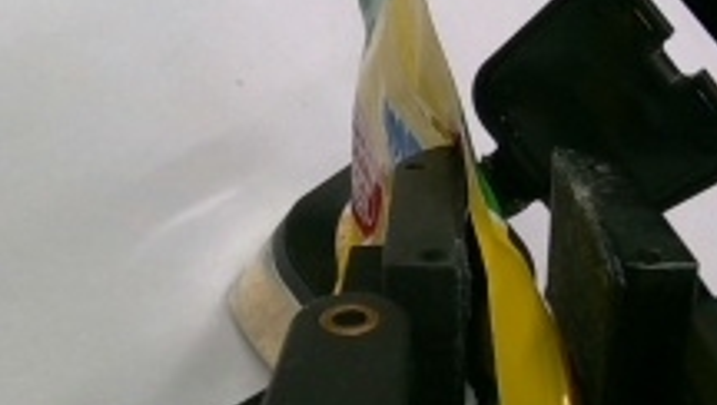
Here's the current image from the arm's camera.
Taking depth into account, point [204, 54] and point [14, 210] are 10.1 cm apart.
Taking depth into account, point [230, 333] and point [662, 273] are 22.9 cm apart.
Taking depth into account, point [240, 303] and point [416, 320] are 19.7 cm apart.
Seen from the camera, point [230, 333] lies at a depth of 28.4 cm.
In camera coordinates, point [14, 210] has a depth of 27.2 cm.
